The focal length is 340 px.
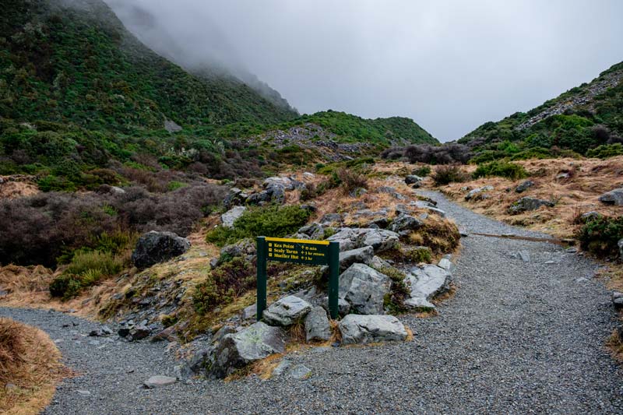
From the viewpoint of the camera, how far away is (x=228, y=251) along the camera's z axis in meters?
7.95

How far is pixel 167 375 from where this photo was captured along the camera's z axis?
4.68m

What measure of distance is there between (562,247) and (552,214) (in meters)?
2.67

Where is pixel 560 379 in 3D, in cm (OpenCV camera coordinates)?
(246, 170, 338)

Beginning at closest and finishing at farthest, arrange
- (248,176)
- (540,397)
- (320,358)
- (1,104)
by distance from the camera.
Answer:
(540,397) → (320,358) → (248,176) → (1,104)

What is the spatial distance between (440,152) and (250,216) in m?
24.1

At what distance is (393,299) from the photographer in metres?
5.38

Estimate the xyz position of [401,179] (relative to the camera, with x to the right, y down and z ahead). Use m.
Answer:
(5.62, -1.75, 21.33)

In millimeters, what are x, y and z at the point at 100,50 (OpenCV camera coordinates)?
(-30101, -22285, 48562)

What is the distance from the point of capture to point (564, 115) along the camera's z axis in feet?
105

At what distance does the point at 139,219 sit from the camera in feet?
40.1

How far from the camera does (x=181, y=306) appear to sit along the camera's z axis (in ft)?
22.7

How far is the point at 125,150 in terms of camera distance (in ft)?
82.5

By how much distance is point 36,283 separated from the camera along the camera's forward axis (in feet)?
30.8

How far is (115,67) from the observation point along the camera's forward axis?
1896 inches

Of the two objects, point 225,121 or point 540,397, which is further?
point 225,121

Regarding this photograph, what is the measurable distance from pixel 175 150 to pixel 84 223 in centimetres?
2038

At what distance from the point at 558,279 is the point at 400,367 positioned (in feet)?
14.1

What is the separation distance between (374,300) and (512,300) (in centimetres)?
233

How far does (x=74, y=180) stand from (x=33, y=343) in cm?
1404

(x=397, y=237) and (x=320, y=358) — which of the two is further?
(x=397, y=237)

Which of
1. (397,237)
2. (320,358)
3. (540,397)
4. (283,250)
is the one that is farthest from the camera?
(397,237)

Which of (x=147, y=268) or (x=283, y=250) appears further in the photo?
(x=147, y=268)
